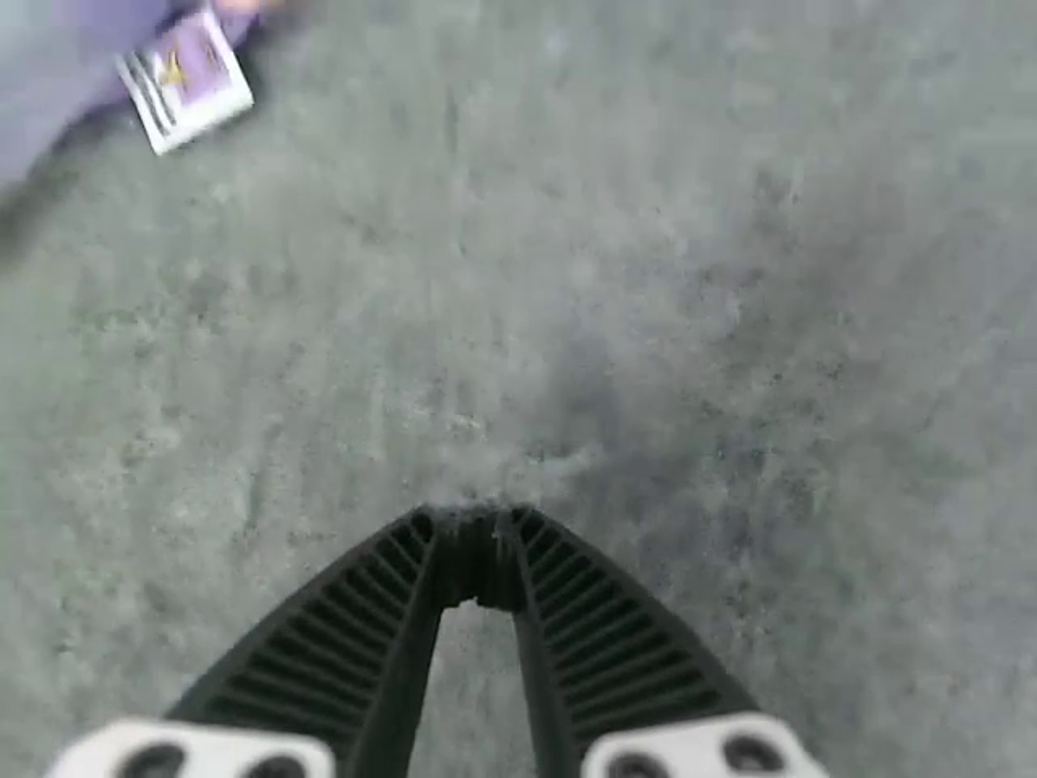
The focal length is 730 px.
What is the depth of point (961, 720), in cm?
16.2
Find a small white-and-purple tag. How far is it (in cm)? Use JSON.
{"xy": [183, 76], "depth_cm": 21.0}
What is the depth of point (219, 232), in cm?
19.4
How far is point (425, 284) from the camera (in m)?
0.192
